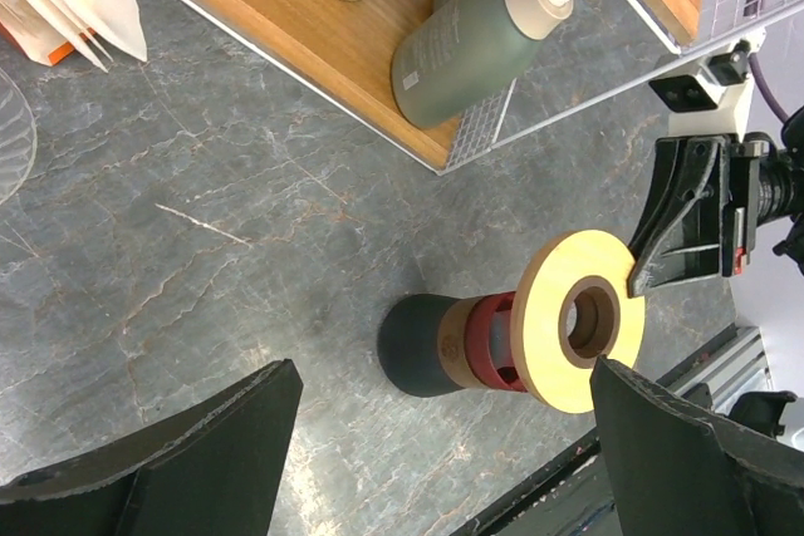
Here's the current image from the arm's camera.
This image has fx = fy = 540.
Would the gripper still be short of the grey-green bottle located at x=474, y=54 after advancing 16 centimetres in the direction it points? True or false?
True
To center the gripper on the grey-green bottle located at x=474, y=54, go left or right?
Right!
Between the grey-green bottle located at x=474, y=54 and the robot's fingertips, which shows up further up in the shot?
The grey-green bottle located at x=474, y=54
